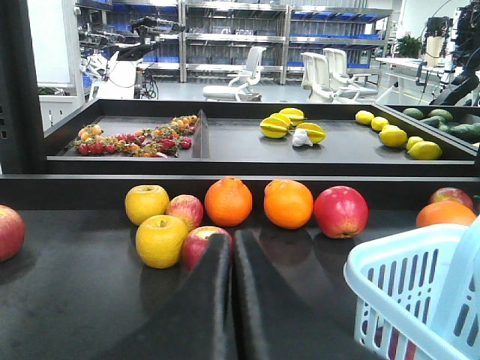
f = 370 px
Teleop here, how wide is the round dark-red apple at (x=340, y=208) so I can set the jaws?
~3.7 inches.
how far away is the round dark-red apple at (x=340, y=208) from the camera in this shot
~25.4 inches.
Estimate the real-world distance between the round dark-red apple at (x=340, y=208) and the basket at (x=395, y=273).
~9.8 inches.
